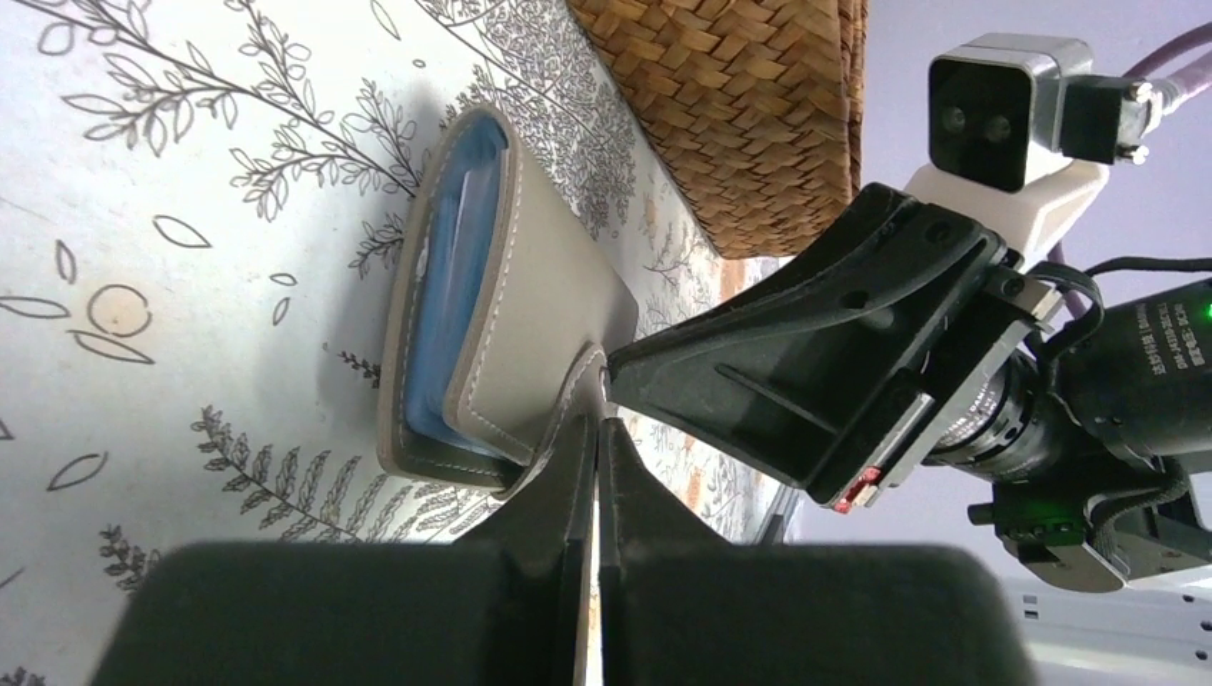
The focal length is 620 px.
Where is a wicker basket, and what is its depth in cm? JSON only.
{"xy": [738, 70], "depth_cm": 20.5}
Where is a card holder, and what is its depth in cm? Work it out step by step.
Position in the image: (553, 310)
Edge pixels: (478, 486), (541, 169)
Span in the image = √((541 - 478)² + (486 - 169)²) = 323 px
Real span ≈ 7.2 cm
Depth = focal length · real span / span in the image = 620 · 7.2 / 323 = 13.8 cm
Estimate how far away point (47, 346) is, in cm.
7.5
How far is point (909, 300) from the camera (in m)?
0.19
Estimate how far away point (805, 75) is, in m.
0.20
